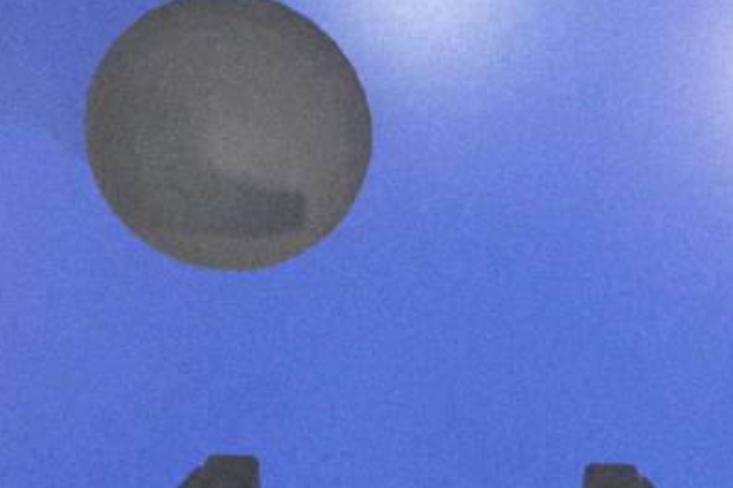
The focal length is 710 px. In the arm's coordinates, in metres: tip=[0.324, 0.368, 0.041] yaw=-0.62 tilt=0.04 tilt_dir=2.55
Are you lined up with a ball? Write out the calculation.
Ball: at (226, 131)
Where the gripper would land: (446, 173)
Gap right in the image ≈ -0.043 m
Gap up in the image ≈ 0.028 m
Image right, in the arm's axes = (cos(yaw), sin(yaw)) = (cos(-0.62), sin(-0.62)) = (0.814, -0.581)
Image up, in the arm's axes = (-sin(yaw), cos(yaw)) = (0.581, 0.814)
Move = gap right × image right + gap up × image up = -0.043 × (0.814, -0.581) + 0.028 × (0.581, 0.814) = (-0.019, 0.048) m
Target = tip + move = (0.324, 0.368) + (-0.019, 0.048) = (0.305, 0.416) m
Length of the move = √((-0.019)² + 0.048²) = 0.052 m
Lined up (within 0.02 m)? 0.052 ≥ 0.02, so no
